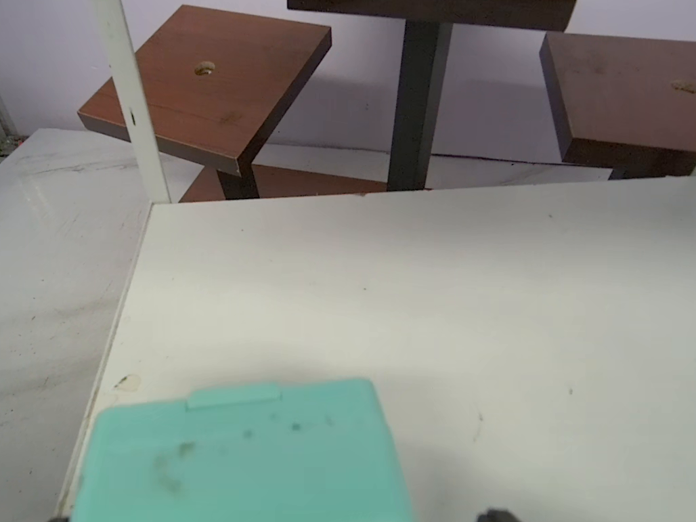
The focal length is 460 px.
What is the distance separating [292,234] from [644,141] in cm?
20.6

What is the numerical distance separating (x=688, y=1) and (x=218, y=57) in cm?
41.9

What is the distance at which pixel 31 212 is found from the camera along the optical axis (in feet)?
1.578

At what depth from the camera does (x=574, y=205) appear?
0.243 metres

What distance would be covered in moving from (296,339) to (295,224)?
6.6 centimetres

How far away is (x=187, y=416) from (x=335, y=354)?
0.090 metres

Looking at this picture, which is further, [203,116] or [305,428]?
[203,116]

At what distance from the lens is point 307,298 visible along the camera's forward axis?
7.50 inches

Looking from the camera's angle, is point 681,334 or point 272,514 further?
point 681,334

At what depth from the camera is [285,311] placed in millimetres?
185

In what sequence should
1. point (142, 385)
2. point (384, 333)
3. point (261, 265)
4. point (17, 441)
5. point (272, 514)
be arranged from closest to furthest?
point (272, 514) < point (142, 385) < point (384, 333) < point (261, 265) < point (17, 441)

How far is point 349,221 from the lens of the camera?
0.743 ft

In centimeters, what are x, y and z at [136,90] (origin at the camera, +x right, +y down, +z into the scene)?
(-9.6, -7.2, 19.5)

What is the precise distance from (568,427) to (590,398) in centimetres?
1.5

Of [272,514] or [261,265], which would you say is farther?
[261,265]

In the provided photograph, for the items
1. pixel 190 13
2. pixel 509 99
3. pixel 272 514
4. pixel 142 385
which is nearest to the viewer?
pixel 272 514

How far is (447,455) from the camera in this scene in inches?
5.85

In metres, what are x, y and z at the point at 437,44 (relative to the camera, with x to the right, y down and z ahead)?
(0.057, -0.137, 0.330)

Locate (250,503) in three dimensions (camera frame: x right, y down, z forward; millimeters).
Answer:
(-17, 39, 75)

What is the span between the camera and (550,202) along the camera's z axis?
243 millimetres

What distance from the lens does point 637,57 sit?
0.362 meters

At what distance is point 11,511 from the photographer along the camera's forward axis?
0.264m

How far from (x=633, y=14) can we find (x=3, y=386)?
2.075 ft
